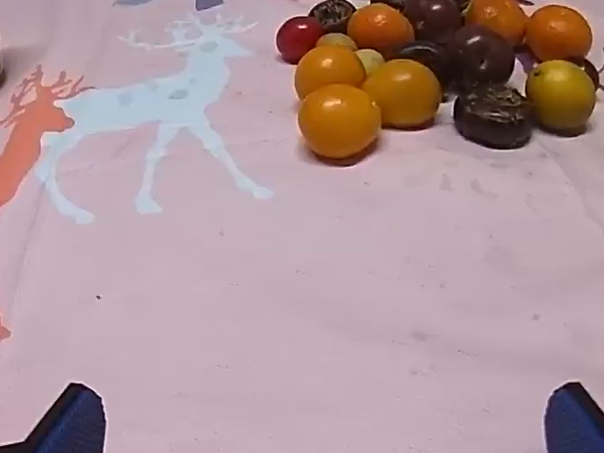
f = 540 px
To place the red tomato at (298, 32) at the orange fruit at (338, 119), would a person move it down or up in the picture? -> Down.
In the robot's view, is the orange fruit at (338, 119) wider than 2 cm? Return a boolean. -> True
